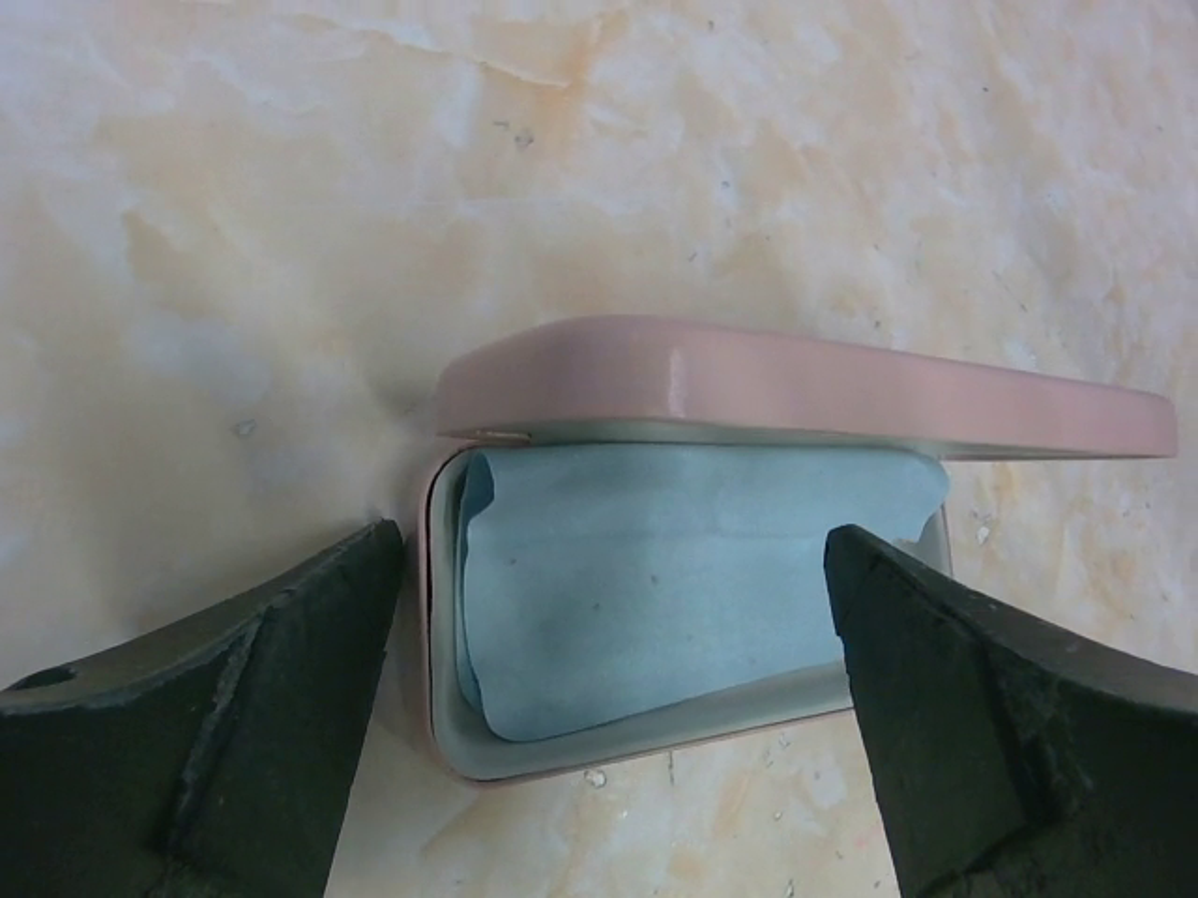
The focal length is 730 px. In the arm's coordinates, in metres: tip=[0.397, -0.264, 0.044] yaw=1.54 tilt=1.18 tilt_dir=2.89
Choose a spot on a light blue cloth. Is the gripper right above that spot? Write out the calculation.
Light blue cloth: at (642, 575)
Spot straight below the gripper: (601, 546)
Error right in the image ≈ 0.012 m
Error up in the image ≈ -0.006 m
Image right, in the arm's axes = (cos(yaw), sin(yaw)) = (cos(1.54), sin(1.54)) = (0.031, 1.000)
Image up, in the arm's axes = (-sin(yaw), cos(yaw)) = (-1.000, 0.031)
Move = error right × image right + error up × image up = 0.012 × (0.031, 1.000) + (-0.006) × (-1.000, 0.031) = (0.006, 0.012) m
Goal = tip + move = (0.397, -0.264) + (0.006, 0.012) = (0.403, -0.252) m
Distance to move = √(0.006² + 0.012²) = 0.013 m
Lined up (within 0.02 m)? 0.013 < 0.02, so yes
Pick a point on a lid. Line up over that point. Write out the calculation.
Lid: at (613, 375)
Spot straight below the gripper: (601, 546)
Error right in the image ≈ -0.029 m
Error up in the image ≈ 0.013 m
Image right, in the arm's axes = (cos(yaw), sin(yaw)) = (cos(1.54), sin(1.54)) = (0.031, 1.000)
Image up, in the arm's axes = (-sin(yaw), cos(yaw)) = (-1.000, 0.031)
Move = error right × image right + error up × image up = -0.029 × (0.031, 1.000) + 0.013 × (-1.000, 0.031) = (-0.014, -0.029) m
Goal = tip + move = (0.397, -0.264) + (-0.014, -0.029) = (0.383, -0.293) m
Distance to move = √((-0.014)² + (-0.029)²) = 0.032 m
Lined up before moving (within 0.02 m)? 0.032 ≥ 0.02, so no
